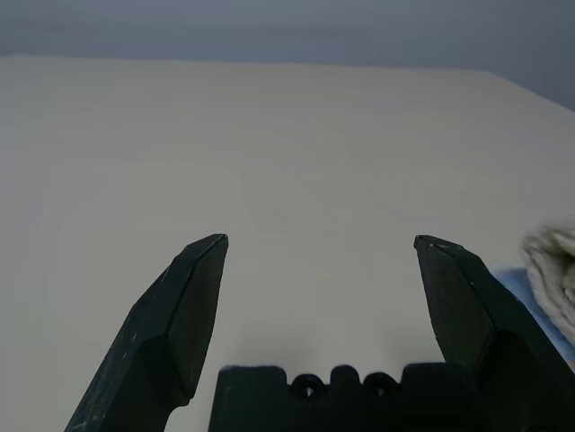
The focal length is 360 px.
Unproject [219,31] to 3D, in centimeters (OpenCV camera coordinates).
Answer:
(-12.6, -37.9, 71.7)

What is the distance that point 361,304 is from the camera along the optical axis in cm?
21.4

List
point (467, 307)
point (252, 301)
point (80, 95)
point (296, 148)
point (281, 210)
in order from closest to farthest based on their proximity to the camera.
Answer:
point (467, 307) < point (252, 301) < point (281, 210) < point (296, 148) < point (80, 95)

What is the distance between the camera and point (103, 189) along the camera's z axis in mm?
326

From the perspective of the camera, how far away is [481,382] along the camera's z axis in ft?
0.27

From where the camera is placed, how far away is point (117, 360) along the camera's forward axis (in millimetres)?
70

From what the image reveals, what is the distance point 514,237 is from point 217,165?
0.28 meters

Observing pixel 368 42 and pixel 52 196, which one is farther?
pixel 368 42

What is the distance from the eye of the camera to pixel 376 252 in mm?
257

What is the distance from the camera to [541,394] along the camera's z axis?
67 mm

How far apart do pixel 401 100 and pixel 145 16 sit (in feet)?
1.73

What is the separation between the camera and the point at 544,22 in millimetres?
712

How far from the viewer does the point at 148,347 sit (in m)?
0.07

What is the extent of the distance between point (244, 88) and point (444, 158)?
39.3cm

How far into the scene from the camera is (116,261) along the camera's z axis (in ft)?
0.79

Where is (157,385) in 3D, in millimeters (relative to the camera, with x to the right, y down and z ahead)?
(-28, 37, 79)

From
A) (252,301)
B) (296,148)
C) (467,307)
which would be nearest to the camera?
(467,307)

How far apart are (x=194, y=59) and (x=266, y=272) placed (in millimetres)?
652

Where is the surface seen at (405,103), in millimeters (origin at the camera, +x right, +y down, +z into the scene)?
(210, -195, 596)

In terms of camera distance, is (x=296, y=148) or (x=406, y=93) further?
(x=406, y=93)

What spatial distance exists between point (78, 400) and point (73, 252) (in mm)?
119

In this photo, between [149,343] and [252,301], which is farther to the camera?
[252,301]

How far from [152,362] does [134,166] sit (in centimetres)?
32.8
